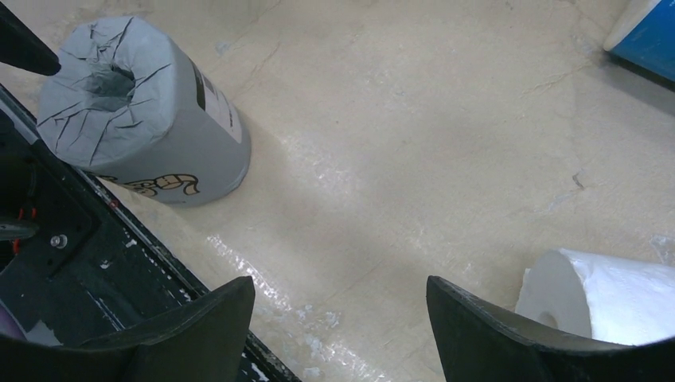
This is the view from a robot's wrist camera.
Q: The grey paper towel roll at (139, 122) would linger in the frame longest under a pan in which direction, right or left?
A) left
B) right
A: A
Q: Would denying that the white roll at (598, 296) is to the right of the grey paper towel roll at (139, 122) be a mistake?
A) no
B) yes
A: B
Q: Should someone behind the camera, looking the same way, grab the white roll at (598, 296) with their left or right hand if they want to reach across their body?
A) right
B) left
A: B
